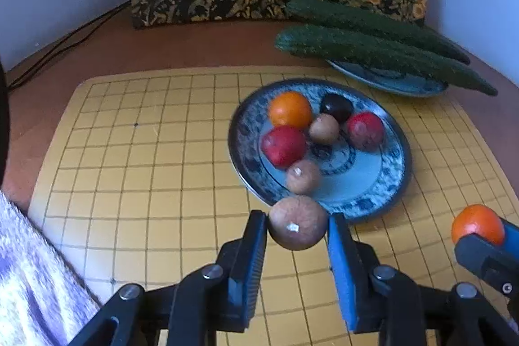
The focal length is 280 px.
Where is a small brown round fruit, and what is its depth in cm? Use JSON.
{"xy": [297, 219], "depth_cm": 11.4}
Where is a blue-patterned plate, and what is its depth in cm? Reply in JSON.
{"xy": [362, 185], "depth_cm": 20.6}
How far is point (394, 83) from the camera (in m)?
0.30
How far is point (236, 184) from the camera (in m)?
0.20
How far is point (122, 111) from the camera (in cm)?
22.1
